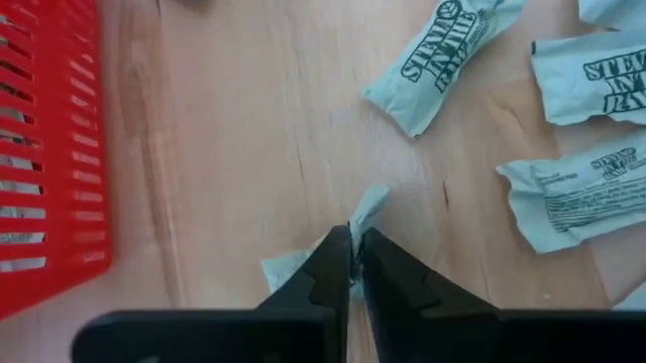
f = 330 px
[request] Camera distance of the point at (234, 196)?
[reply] 12.0 centimetres
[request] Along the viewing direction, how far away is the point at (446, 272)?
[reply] 10.6 centimetres
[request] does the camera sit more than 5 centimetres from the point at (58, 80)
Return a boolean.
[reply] true
